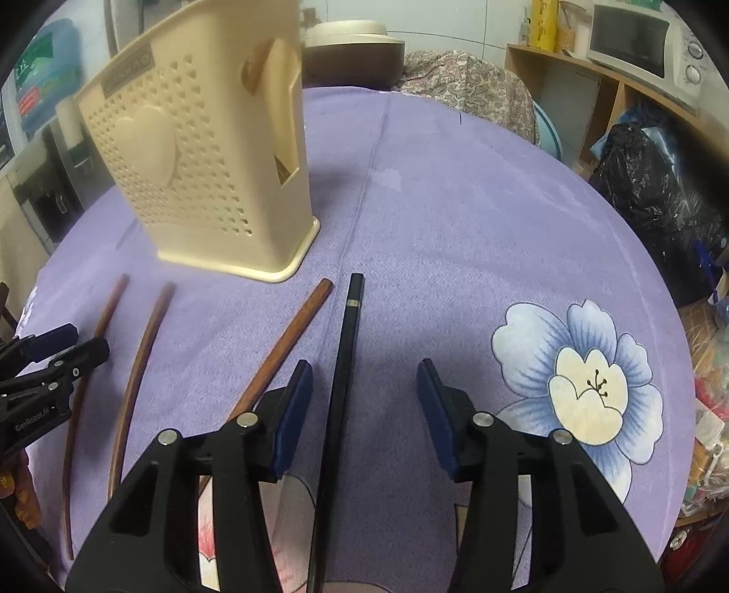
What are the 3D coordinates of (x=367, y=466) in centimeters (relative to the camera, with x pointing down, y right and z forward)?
(7.2, 0.1, 10.2)

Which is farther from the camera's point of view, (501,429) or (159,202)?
(159,202)

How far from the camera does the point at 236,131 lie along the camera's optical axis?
0.292 ft

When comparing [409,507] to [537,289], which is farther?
[537,289]

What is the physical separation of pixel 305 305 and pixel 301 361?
3.8 cm

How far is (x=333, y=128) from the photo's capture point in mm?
308

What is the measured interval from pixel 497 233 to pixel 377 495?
0.589 feet

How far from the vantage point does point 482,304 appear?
0.486 feet

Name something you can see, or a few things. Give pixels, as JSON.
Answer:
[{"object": "white microwave", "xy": [638, 46]}]

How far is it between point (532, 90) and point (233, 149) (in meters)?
1.29

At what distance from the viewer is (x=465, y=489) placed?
92mm

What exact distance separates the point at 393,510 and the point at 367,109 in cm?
44.5

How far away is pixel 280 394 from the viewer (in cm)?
9.3

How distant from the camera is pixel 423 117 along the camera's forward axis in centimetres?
32.7

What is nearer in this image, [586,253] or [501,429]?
[501,429]

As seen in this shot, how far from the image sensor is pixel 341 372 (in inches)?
4.92

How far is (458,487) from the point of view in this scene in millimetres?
93

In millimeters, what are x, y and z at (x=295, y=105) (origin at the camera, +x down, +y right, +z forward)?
(-97, -36, 117)
